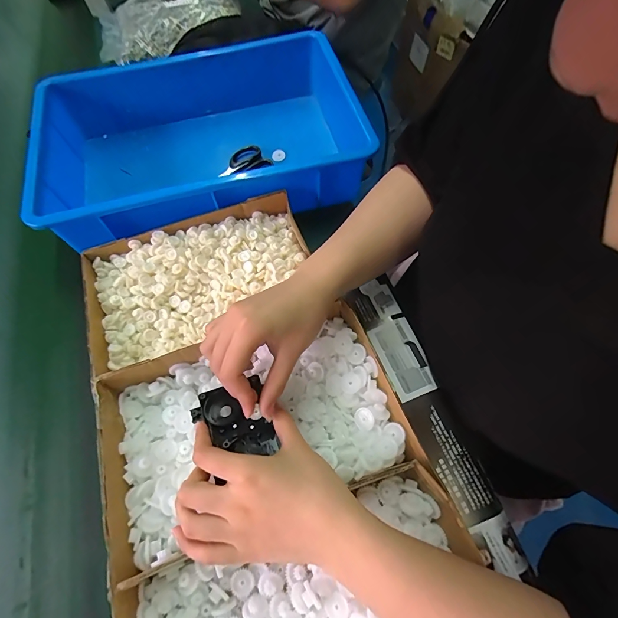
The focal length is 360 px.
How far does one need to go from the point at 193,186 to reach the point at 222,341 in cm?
20.2

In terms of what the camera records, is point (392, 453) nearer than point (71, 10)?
Yes

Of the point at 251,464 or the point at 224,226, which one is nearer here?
the point at 251,464

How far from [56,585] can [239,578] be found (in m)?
0.175

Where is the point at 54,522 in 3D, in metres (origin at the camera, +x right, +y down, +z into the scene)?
(-0.244, 0.205, 0.335)

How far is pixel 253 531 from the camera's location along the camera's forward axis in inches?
10.07

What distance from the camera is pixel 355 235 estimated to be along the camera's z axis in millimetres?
356

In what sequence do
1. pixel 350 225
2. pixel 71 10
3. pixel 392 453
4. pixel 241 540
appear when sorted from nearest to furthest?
1. pixel 241 540
2. pixel 392 453
3. pixel 350 225
4. pixel 71 10

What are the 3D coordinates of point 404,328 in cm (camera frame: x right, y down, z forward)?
(10.8, 2.2, 40.4)

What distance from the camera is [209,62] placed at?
0.521 m

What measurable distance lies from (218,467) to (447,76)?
132.8cm

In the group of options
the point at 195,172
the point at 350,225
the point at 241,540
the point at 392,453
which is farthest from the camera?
the point at 195,172

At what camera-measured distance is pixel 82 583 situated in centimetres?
32.2

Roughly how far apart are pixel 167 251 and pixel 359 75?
2.208 ft

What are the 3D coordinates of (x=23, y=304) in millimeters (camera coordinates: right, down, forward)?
(-361, -5, 448)

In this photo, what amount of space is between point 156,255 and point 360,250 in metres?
0.239

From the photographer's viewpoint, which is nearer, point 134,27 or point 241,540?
point 241,540

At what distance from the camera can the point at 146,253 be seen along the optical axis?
421 millimetres

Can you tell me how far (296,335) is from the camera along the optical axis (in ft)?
1.000

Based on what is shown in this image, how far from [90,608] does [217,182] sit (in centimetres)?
43.7

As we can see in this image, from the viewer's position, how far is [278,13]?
0.764 meters

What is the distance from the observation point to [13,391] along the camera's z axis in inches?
15.93

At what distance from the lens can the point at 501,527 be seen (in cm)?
31.4
